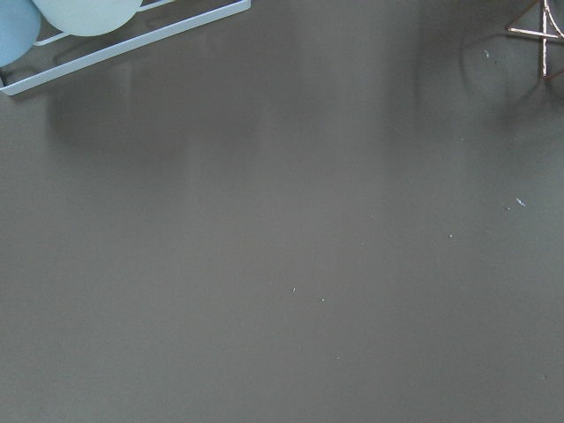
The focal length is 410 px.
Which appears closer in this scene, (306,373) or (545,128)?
(306,373)

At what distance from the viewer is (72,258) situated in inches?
13.62

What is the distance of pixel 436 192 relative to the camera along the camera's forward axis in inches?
14.80

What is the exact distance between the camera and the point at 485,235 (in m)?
0.377

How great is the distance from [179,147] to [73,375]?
212mm

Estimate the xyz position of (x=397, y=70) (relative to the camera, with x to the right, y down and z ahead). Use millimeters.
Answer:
(107, -131, 381)

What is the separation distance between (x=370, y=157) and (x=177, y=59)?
0.193 metres

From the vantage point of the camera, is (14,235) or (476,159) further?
(476,159)

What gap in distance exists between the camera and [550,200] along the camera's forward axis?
1.260 feet

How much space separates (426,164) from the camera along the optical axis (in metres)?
0.377

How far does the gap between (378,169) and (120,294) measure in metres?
0.251

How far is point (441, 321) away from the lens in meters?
0.368

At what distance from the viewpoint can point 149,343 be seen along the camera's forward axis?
34.6 centimetres

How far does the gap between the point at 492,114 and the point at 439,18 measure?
0.338 feet

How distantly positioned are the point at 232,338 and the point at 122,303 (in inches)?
3.86

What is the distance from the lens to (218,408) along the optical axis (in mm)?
347

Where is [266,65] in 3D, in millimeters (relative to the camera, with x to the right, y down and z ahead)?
(-14, -132, 372)

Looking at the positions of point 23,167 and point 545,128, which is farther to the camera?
point 545,128

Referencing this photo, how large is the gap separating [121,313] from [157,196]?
104 millimetres

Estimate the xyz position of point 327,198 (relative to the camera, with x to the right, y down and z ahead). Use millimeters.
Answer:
(41, -12, 368)

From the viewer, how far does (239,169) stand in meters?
0.363
